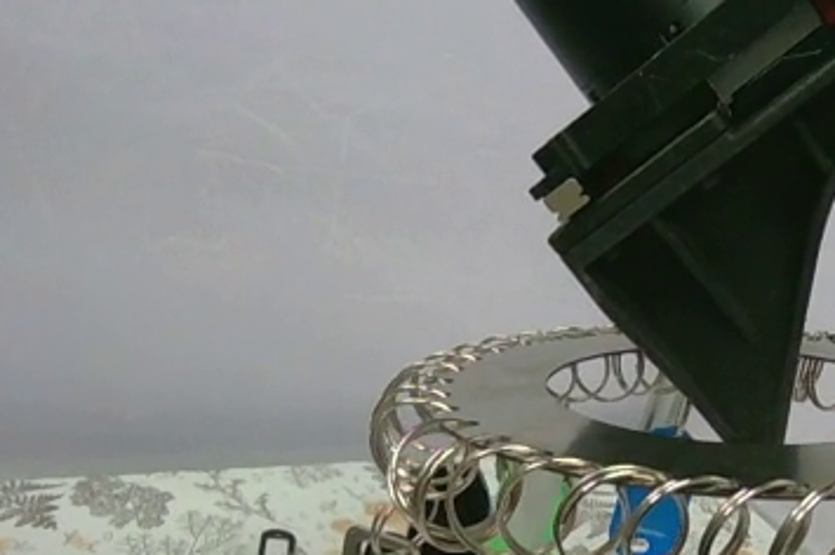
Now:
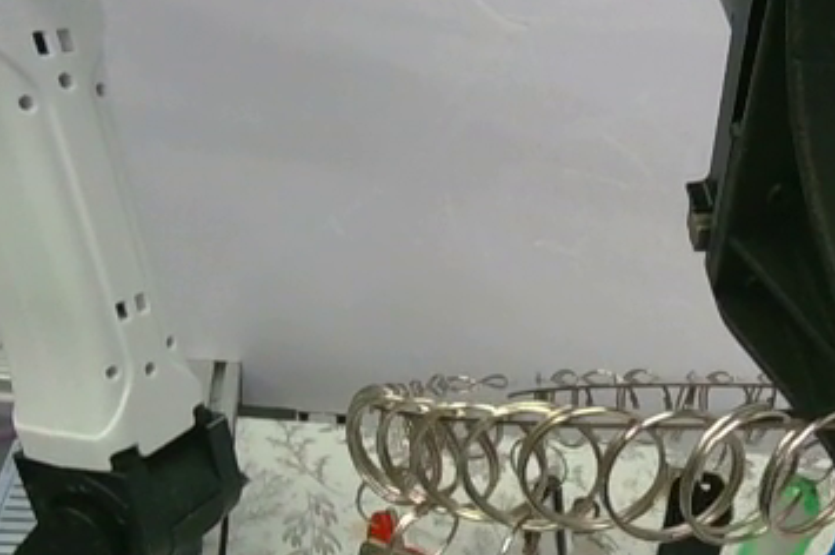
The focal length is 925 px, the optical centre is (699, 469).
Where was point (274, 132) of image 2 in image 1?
out of view
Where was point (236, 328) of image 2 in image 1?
out of view
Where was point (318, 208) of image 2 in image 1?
out of view
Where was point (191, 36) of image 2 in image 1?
out of view
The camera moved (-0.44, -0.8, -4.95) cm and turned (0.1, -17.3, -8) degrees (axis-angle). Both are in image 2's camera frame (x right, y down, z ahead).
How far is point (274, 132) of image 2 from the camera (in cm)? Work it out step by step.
Same point in image 1: out of view, so can't triangulate
Estimated depth ≈ 65.7 cm
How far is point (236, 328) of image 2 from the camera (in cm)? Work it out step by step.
Same point in image 1: out of view, so can't triangulate
Estimated depth ≈ 73.4 cm
